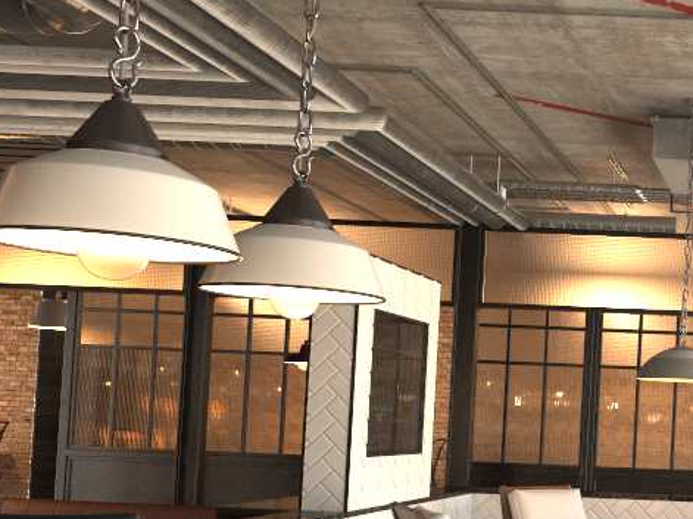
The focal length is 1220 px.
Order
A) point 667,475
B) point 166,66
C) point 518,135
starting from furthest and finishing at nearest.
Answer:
point 667,475
point 518,135
point 166,66

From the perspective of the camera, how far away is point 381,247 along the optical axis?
967 centimetres

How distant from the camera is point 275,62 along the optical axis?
18.7 feet

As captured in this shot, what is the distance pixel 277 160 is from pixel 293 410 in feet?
7.33

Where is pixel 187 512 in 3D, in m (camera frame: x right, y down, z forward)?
(-1.01, 1.72, 9.13)

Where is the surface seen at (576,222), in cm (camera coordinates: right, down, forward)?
(173, -32, 989)

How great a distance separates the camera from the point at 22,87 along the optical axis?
6476mm

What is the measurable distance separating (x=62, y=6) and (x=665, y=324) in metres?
5.88

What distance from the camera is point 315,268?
261 cm

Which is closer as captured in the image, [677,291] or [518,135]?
[518,135]

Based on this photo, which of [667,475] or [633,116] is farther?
[667,475]

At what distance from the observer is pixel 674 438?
31.9 feet

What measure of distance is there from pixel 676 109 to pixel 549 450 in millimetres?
4019

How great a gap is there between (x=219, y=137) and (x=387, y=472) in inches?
77.9

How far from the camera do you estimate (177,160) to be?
10.2 metres

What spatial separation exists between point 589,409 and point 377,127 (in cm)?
435

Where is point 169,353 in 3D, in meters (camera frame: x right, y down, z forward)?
(-1.35, 0.80, 11.27)

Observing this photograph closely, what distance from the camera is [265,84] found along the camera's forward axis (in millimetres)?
6060

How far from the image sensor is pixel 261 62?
558 centimetres

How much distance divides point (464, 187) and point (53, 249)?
5.64 meters

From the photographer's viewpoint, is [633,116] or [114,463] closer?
[633,116]

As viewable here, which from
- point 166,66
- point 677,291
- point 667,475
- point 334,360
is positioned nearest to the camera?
point 166,66

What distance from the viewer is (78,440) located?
1144cm
